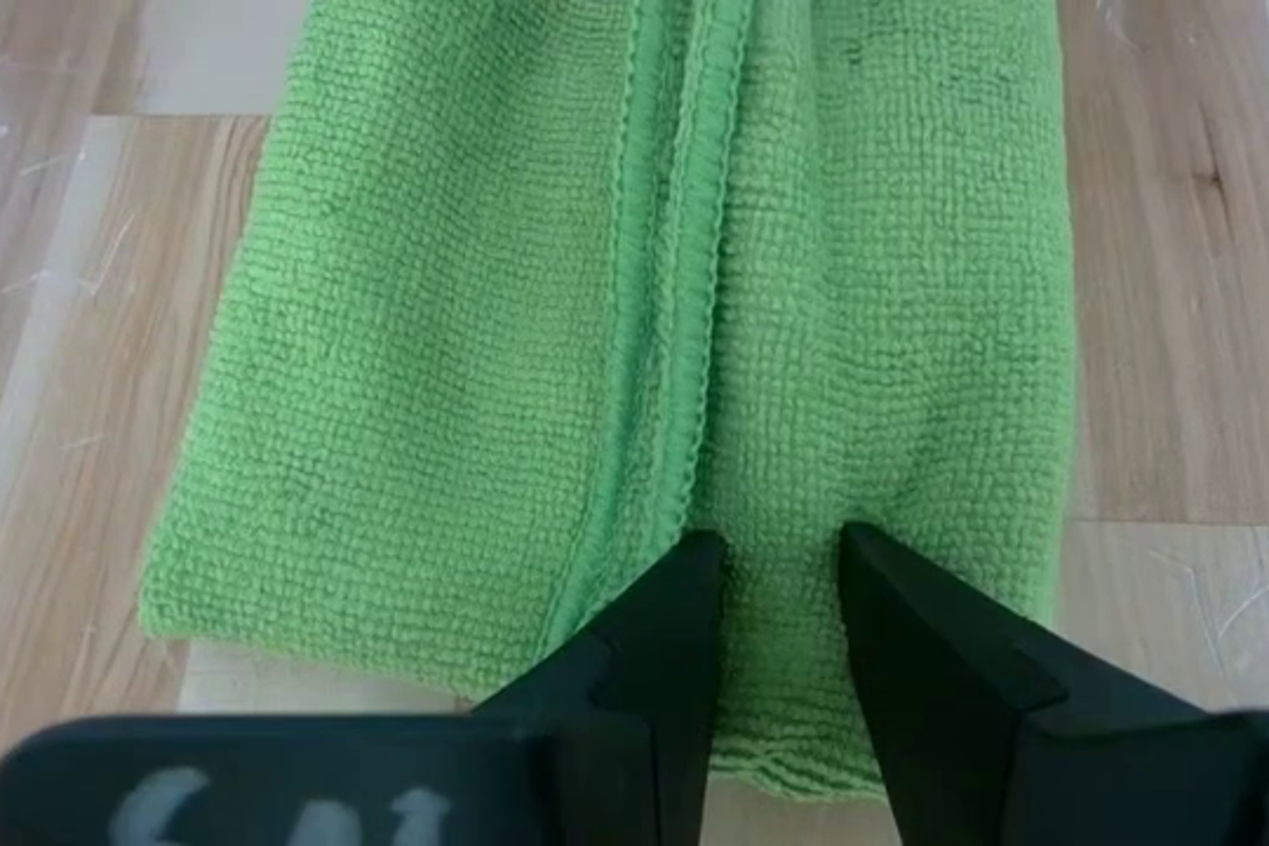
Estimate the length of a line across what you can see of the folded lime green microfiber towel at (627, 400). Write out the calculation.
Actual size ≈ 12.0 cm
Opposite edges: (198, 400), (1075, 400)
Apparent size = 1075 - 198 = 877 px
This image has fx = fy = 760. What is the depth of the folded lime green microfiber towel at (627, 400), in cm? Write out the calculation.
Distance from the camera = focal length * actual size / apparent size = 760 * 12.0 / 877 = 10.4 cm
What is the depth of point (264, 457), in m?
0.104
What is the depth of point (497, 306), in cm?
11.4
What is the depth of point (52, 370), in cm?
11.9
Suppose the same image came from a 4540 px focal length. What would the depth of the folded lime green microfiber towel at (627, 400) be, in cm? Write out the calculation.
Distance from the camera = focal length * actual size / apparent size = 4540 * 12.0 / 877 = 62.1 cm
